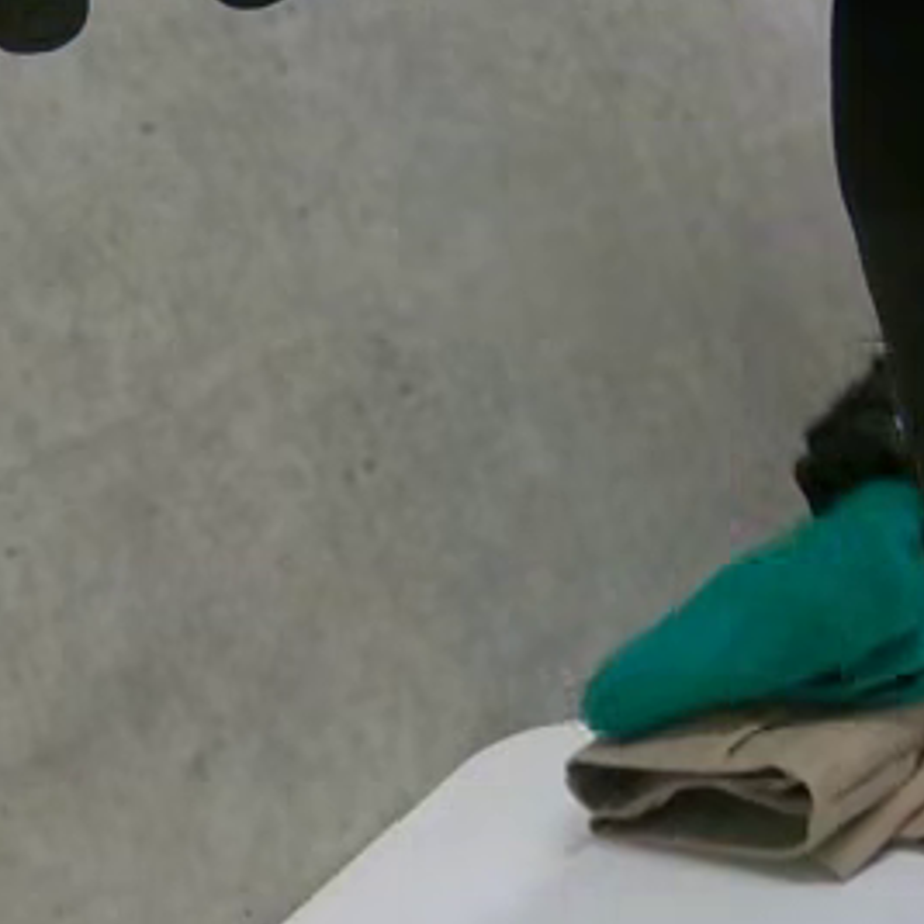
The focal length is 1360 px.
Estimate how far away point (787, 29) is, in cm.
155.9
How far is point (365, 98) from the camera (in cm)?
100.9
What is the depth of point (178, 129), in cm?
87.2
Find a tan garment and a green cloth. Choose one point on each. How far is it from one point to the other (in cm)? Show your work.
Tan garment: at (828, 787), depth ≈ 53.7 cm
Green cloth: at (835, 614), depth ≈ 55.1 cm
Gap across the image ≈ 6.8 cm
Depth gap = 55.1 − 53.7 = 1.4 cm
Straight-line distance = √(gap across the image² + depth gap²) = √(6.8² + 1.4²) = 6.9 cm
